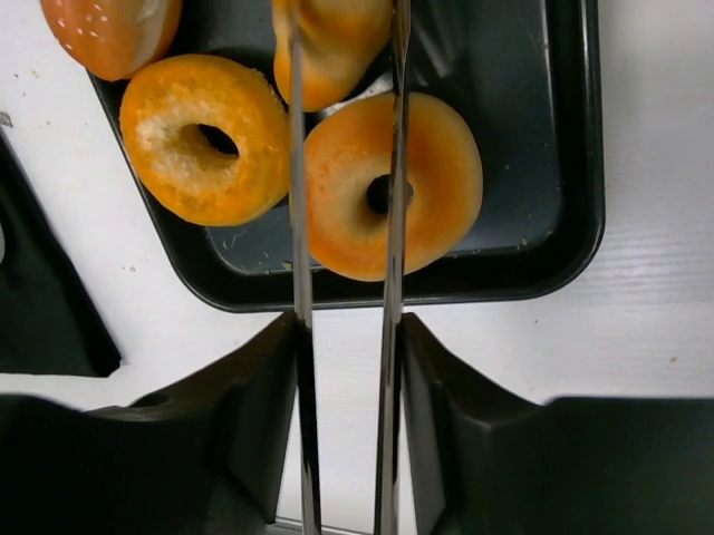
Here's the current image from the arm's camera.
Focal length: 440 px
Find the distance between point (687,50) and the camera.
16 centimetres
Which has the lower depth value, point (344,383) or point (568,271)?
Point (568,271)
What distance separates point (515,366) from the camera?
25 centimetres
Estimate the distance from the camera to point (362,146).
18 centimetres
Compared with point (77,290), is point (355,346) farther from the camera? (yes/no)
No
distance from point (355,346) to point (77,290)?
23 centimetres
